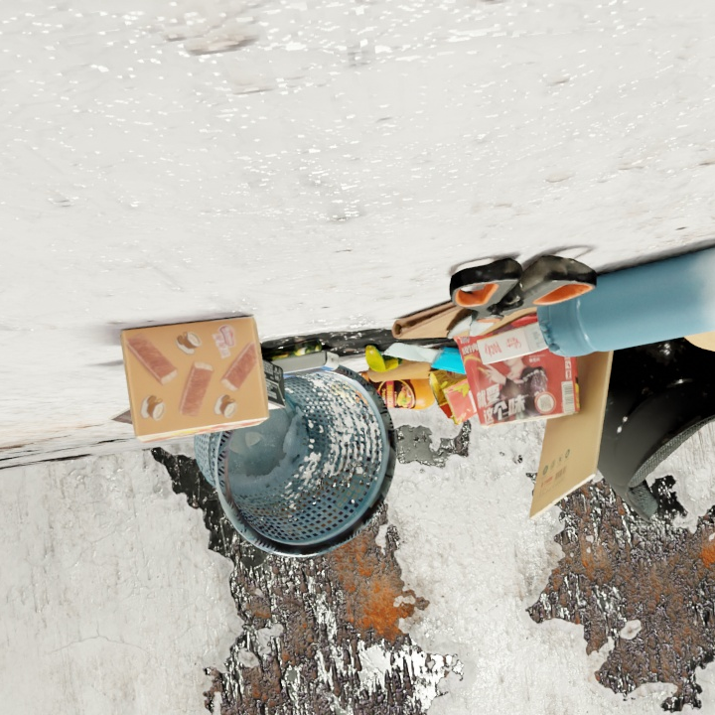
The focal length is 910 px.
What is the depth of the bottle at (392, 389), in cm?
131.6
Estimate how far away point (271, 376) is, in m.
0.821
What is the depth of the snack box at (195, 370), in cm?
68.8
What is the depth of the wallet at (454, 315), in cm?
79.8
